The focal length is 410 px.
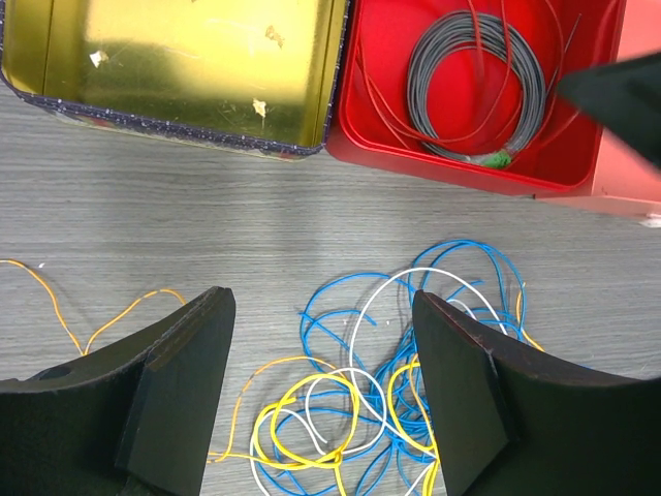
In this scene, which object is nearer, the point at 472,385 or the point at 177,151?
the point at 472,385

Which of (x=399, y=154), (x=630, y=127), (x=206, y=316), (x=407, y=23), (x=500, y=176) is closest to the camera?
(x=206, y=316)

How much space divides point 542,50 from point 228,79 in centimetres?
25.1

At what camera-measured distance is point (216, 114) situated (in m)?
0.266

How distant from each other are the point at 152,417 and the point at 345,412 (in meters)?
0.247

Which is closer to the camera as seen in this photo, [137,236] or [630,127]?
[630,127]

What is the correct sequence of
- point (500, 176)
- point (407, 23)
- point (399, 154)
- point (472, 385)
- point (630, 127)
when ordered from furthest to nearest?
1. point (407, 23)
2. point (500, 176)
3. point (399, 154)
4. point (630, 127)
5. point (472, 385)

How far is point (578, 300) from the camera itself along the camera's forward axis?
35.6 centimetres

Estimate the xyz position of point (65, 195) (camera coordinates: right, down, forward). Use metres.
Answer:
(-0.166, -0.034, 0.251)

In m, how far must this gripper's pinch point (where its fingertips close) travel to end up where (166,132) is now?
0.152

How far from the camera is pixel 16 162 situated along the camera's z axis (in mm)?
243

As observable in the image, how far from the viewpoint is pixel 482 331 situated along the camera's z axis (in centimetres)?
10.0

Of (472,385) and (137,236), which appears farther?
(137,236)

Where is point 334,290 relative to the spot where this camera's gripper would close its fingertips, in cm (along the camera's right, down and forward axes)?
(0.5, 1.2, 15.0)

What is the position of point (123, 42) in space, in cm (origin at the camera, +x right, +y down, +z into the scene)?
(-12.9, -12.9, 24.9)

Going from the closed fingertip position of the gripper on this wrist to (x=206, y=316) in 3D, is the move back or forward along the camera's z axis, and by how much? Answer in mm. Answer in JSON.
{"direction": "back", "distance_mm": 35}

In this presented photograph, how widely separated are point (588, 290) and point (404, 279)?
0.587 feet

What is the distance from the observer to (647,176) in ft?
0.930

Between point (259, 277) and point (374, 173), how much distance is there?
11.3 cm

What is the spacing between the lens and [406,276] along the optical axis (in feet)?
1.027

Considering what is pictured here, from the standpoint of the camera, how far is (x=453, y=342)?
10.1 cm

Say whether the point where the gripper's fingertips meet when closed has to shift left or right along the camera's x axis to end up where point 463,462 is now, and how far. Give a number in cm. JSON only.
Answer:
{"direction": "right", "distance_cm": 3.4}

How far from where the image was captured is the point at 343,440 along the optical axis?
1.012 ft

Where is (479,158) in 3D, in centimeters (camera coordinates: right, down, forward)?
(11.3, -7.0, 30.8)

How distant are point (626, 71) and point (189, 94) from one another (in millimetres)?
246

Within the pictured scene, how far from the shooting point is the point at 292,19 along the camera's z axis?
0.896 ft

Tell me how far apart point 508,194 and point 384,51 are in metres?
0.148
